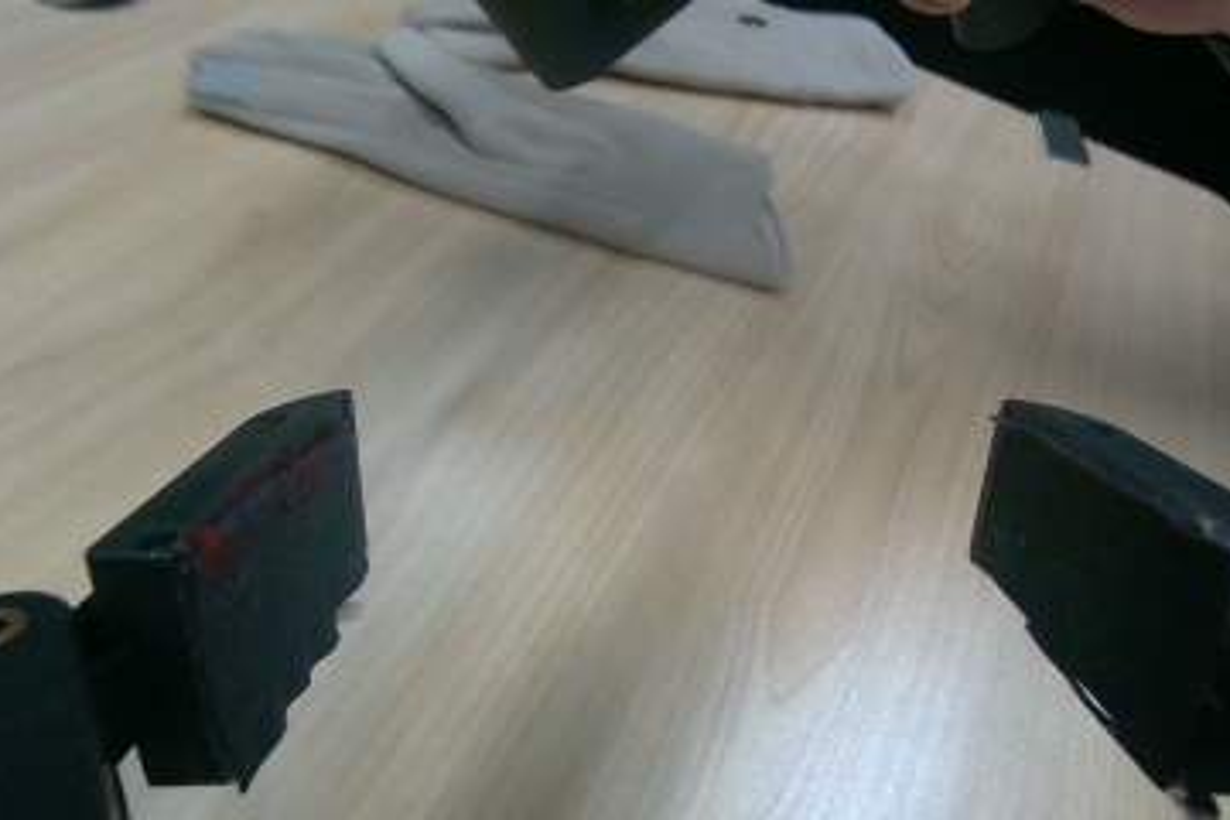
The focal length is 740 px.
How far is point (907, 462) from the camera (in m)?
0.24
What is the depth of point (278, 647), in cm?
7.6
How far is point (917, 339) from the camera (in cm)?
27.8
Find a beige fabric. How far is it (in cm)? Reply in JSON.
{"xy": [572, 162], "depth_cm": 30.8}
